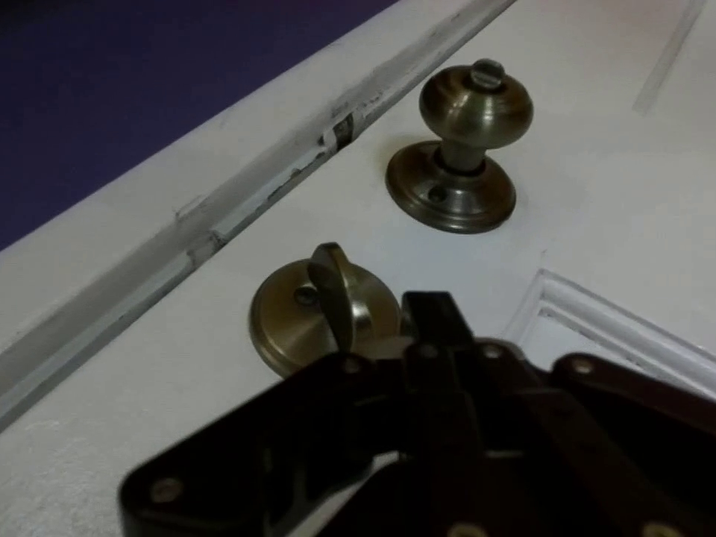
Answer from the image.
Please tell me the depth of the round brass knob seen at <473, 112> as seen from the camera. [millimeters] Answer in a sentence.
Looking through the camera, the round brass knob seen at <473, 112> is about 245mm away.
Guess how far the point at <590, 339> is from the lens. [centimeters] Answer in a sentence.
Seen from the camera, the point at <590, 339> lies at a depth of 26.9cm.
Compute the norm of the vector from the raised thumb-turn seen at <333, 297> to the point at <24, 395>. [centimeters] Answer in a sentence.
A straight line from the raised thumb-turn seen at <333, 297> to the point at <24, 395> would be 11.4cm long.
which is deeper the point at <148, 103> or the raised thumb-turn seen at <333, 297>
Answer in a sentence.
Of the point at <148, 103> and the raised thumb-turn seen at <333, 297>, the one sitting further away is the point at <148, 103>.
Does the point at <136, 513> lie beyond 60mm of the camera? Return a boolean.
True
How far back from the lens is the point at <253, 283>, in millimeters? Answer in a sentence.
The camera sees the point at <253, 283> at a depth of 233mm.
